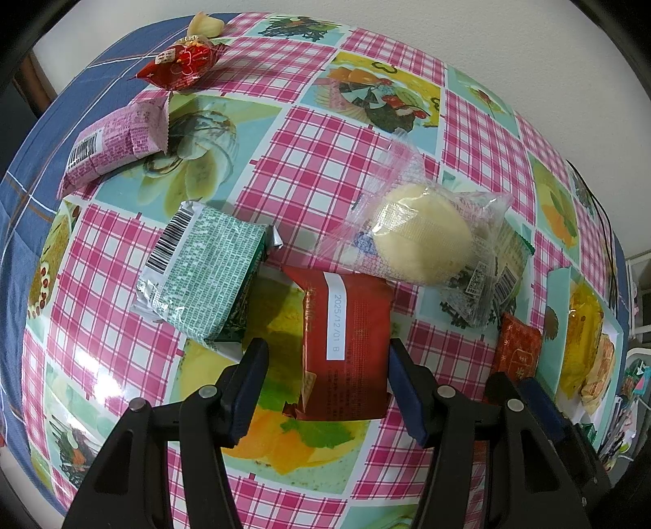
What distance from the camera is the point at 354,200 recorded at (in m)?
0.150

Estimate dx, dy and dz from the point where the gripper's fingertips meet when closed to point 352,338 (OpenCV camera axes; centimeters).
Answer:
(1.3, -0.8, -2.1)

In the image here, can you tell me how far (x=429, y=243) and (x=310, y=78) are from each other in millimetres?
180

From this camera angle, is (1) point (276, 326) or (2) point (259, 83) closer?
(1) point (276, 326)

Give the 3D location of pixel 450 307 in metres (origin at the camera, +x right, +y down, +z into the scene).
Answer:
(0.082, 0.018, 0.148)

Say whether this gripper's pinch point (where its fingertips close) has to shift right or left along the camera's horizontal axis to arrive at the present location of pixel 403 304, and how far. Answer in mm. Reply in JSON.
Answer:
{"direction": "right", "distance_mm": 47}

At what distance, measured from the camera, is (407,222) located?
10.7cm

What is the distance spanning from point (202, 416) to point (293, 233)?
0.106 meters

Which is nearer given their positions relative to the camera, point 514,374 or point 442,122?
point 514,374

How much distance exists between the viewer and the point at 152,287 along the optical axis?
9.6 cm

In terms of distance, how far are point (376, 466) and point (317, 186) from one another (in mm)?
179

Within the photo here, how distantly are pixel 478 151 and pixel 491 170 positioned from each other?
22 mm

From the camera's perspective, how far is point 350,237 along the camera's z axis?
0.467 ft

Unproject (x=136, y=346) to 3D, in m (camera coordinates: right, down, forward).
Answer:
(-0.110, 0.039, 0.113)

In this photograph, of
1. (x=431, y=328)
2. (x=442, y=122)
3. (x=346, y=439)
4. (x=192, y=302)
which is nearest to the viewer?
(x=192, y=302)

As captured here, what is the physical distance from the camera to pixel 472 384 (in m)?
0.141

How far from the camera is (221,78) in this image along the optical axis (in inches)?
6.09

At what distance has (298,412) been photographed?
0.104 metres

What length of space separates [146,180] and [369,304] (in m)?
0.166

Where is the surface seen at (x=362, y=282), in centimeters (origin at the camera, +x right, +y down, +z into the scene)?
(1.8, 0.1, 12.0)

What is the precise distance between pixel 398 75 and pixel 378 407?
28.4cm

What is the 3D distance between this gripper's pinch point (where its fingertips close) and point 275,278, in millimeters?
44

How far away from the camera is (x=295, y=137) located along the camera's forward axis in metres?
0.152

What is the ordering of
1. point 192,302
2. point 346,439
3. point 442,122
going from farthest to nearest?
point 442,122
point 346,439
point 192,302

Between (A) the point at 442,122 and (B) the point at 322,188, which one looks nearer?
(B) the point at 322,188

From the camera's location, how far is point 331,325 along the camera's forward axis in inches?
4.29

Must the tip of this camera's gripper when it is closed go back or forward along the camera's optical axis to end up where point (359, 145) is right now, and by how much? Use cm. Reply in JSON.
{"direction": "forward", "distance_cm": 2.8}
